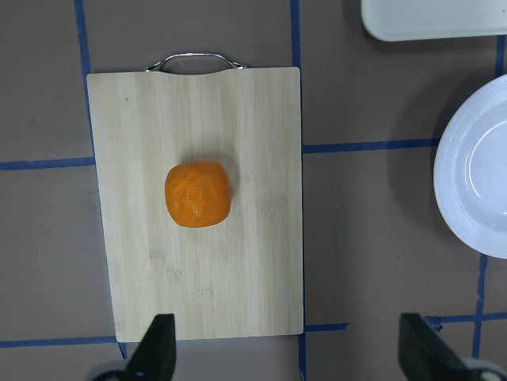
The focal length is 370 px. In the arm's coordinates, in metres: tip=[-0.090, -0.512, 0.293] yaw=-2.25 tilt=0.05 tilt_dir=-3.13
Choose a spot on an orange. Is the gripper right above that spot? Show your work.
Orange: at (198, 190)
Going straight down, the gripper lands at: (260, 204)
Error right in the picture ≈ -0.064 m
Error up in the picture ≈ 0.029 m
Picture right, in the arm's axes = (cos(yaw), sin(yaw)) = (cos(-2.25), sin(-2.25)) = (-0.628, -0.778)
Picture up, in the arm's axes = (-sin(yaw), cos(yaw)) = (0.778, -0.628)
Move = error right × picture right + error up × picture up = -0.064 × (-0.628, -0.778) + 0.029 × (0.778, -0.628) = (0.063, 0.032) m
Target = tip + move = (-0.090, -0.512) + (0.063, 0.032) = (-0.027, -0.480) m
Distance to move = √(0.063² + 0.032²) = 0.071 m
Lined up (within 0.02 m)? 0.071 ≥ 0.02, so no
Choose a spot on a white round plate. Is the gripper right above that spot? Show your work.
White round plate: at (470, 162)
Going straight down, the gripper lands at: (260, 204)
Error right in the picture ≈ 0.254 m
Error up in the picture ≈ 0.045 m
Picture right, in the arm's axes = (cos(yaw), sin(yaw)) = (cos(-2.25), sin(-2.25)) = (-0.628, -0.778)
Picture up, in the arm's axes = (-sin(yaw), cos(yaw)) = (0.778, -0.628)
Move = error right × picture right + error up × picture up = 0.254 × (-0.628, -0.778) + 0.045 × (0.778, -0.628) = (-0.125, -0.226) m
Target = tip + move = (-0.090, -0.512) + (-0.125, -0.226) = (-0.215, -0.738) m
Distance to move = √((-0.125)² + (-0.226)²) = 0.258 m
Lined up (within 0.02 m)? 0.258 ≥ 0.02, so no
